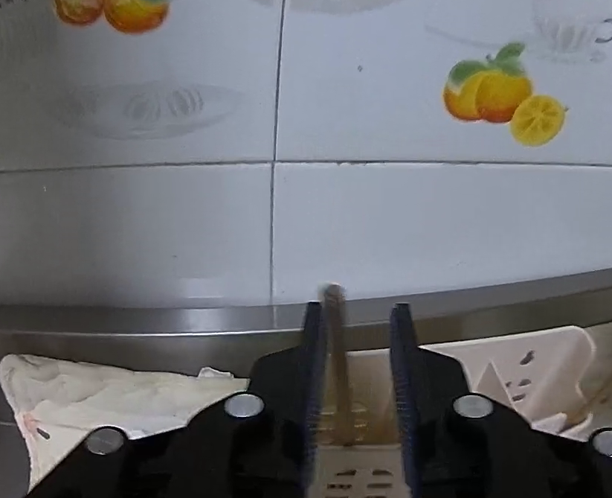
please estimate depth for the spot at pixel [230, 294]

Approximately 31.7 centimetres.

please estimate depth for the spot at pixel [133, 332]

Approximately 29.1 centimetres.

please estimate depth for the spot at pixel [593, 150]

Approximately 29.2 centimetres.

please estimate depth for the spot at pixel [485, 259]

Approximately 33.6 centimetres.

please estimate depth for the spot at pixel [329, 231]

Approximately 29.8 centimetres.

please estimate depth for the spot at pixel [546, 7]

Approximately 22.5 centimetres.

